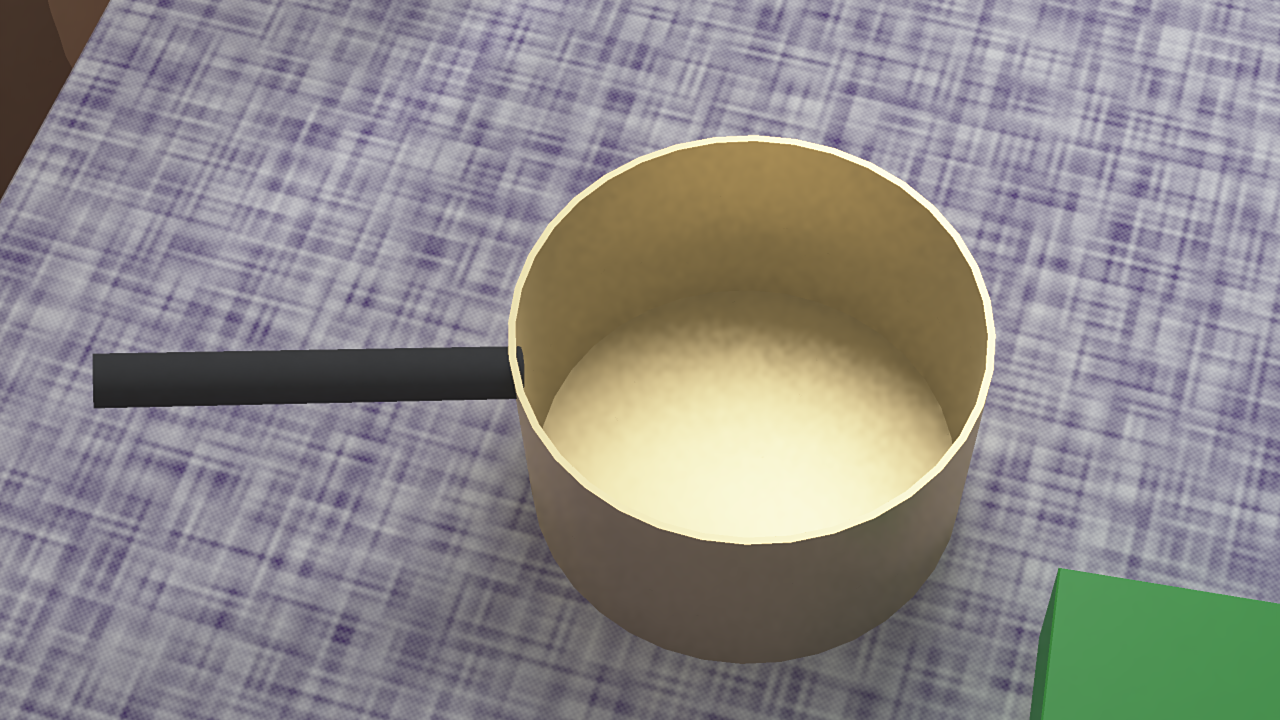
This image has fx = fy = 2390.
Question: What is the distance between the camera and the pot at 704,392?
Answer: 109.7 cm

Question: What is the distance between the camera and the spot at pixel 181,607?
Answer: 104.8 cm

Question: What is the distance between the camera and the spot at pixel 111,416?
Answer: 110.1 cm

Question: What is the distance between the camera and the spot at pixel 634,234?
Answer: 106.8 cm

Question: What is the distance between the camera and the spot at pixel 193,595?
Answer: 105.1 cm

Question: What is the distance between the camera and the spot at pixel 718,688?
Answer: 102.3 cm

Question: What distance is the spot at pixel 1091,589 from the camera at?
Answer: 97.0 cm

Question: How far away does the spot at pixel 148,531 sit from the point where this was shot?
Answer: 106.8 cm

